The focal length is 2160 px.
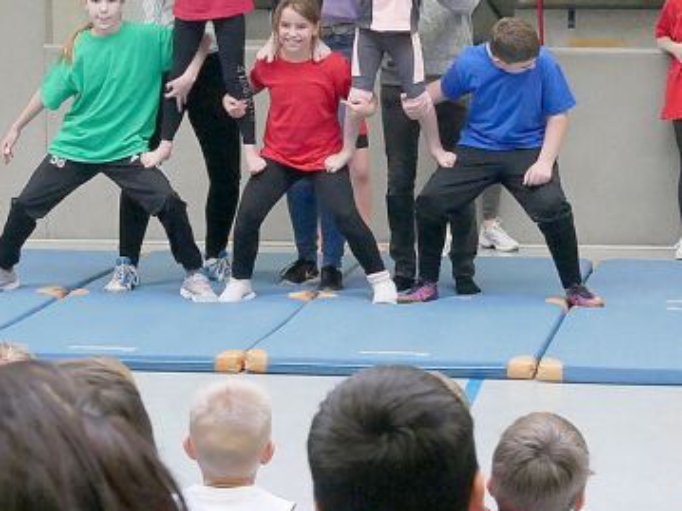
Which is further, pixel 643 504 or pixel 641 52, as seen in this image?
pixel 641 52

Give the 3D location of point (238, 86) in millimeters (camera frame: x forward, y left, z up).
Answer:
(10013, 476, 785)

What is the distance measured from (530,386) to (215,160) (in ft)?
9.31

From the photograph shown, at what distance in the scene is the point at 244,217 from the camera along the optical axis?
970cm

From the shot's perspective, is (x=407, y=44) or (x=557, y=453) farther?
(x=407, y=44)

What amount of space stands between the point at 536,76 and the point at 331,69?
36.3 inches

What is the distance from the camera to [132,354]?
27.4ft

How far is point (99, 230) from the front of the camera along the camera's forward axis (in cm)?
1224

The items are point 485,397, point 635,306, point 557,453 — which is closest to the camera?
point 557,453

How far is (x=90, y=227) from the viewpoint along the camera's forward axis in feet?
40.2

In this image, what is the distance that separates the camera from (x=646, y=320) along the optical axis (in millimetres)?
9123

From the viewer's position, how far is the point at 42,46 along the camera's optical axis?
39.2 ft

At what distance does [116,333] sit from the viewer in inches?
346

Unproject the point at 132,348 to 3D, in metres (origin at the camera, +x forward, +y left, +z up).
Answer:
(8.45, 0.82, -0.36)

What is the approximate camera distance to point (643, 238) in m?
11.9

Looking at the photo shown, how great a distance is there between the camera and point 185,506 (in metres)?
2.02

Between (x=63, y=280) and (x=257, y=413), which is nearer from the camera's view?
(x=257, y=413)

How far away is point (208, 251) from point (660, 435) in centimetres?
364

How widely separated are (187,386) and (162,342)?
63cm

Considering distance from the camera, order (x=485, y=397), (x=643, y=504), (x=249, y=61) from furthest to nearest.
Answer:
(x=249, y=61) → (x=485, y=397) → (x=643, y=504)

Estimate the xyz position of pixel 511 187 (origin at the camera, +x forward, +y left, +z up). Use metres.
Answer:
(9.57, -0.76, 0.30)

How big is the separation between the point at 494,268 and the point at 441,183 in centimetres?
132

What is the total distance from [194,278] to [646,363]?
2546 millimetres
